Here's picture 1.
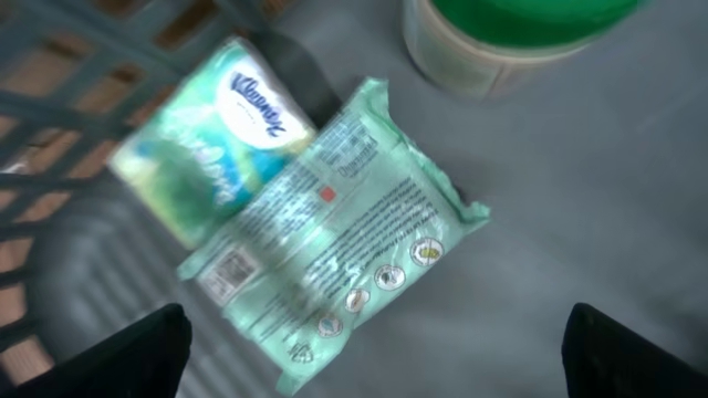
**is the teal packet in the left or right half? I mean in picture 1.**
left

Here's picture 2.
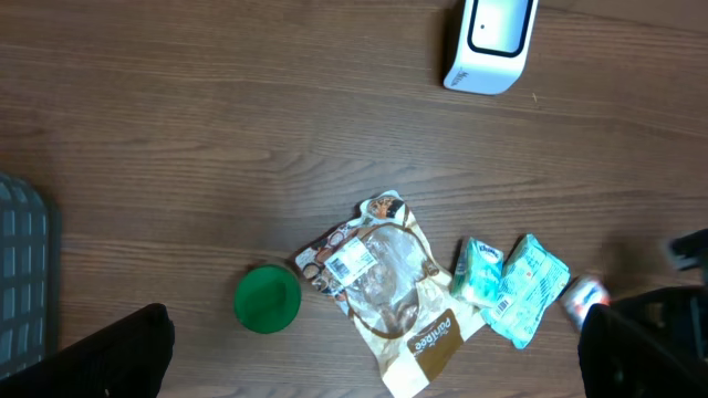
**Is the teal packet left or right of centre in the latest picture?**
right

